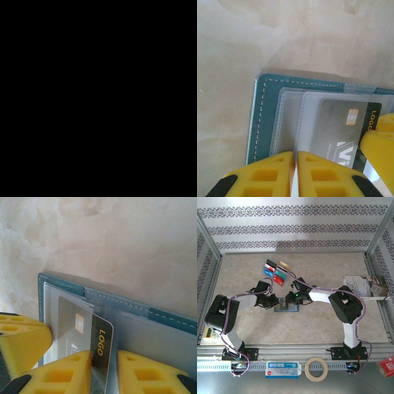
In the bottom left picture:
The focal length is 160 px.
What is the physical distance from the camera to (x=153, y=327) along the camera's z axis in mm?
79

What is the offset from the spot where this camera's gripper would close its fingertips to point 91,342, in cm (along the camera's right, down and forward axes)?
(-0.8, -0.7, 1.0)

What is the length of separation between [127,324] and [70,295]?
0.149ft

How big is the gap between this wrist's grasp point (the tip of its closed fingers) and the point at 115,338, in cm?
1.3

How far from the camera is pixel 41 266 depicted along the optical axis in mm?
139

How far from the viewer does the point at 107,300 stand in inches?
3.79

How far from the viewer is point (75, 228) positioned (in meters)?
0.106

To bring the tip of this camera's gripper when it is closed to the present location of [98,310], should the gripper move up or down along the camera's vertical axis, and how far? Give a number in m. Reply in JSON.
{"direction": "up", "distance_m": 0.027}

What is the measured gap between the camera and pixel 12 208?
0.153 m

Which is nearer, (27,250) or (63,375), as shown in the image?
(63,375)

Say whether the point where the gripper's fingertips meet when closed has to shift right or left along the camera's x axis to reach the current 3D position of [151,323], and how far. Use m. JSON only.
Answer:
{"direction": "right", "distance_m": 0.023}

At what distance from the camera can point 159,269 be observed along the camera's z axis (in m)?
0.075

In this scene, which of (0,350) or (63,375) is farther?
(0,350)

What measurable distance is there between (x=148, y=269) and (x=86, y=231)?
47mm

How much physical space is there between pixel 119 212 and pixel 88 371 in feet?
0.269

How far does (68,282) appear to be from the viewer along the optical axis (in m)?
0.117

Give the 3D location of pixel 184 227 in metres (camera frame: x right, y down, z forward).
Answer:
(0.036, -0.028, 0.066)

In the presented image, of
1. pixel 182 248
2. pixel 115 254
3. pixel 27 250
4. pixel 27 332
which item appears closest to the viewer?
pixel 182 248

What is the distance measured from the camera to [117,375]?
0.094 m

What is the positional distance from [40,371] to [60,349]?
0.067m

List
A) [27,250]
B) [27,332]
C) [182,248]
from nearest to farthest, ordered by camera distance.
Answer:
[182,248], [27,332], [27,250]

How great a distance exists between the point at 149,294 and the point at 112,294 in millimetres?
23

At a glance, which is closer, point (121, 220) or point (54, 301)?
point (121, 220)

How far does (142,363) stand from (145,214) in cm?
6.9

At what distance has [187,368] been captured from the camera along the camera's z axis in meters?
0.072

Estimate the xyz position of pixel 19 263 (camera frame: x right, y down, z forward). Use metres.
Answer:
(-0.079, -0.032, 0.164)

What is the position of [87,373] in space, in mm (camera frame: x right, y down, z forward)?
(-5, 38, 78)
